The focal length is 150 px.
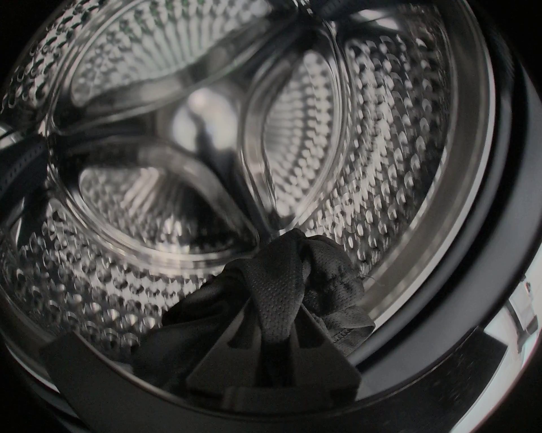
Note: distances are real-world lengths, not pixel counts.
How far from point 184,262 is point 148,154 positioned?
0.198m

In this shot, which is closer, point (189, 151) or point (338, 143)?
point (189, 151)

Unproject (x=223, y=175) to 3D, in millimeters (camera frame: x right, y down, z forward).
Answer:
(-62, -54, 186)

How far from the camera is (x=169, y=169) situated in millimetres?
155

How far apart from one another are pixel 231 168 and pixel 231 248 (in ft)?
0.547

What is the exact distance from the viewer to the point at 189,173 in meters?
0.166

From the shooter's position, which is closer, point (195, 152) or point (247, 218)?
point (195, 152)

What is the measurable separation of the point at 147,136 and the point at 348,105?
31.5cm

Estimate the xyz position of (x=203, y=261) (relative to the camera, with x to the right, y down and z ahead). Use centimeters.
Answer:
(-13.2, 9.0, 26.7)

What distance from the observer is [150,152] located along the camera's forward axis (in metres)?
0.132

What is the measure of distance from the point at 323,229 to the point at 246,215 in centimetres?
14.9

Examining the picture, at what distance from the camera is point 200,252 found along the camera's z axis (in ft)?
0.867

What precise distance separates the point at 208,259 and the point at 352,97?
1.346ft

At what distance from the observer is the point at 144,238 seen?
0.205 meters

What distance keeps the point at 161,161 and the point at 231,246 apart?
0.646 feet

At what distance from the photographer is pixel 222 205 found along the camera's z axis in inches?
8.65

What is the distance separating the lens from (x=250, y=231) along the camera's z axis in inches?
10.94

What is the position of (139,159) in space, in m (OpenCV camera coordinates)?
(-0.157, -0.069, 0.132)

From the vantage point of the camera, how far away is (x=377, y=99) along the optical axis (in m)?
0.158

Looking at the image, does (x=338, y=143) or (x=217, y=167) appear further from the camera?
(x=338, y=143)

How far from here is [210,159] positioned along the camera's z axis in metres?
0.166
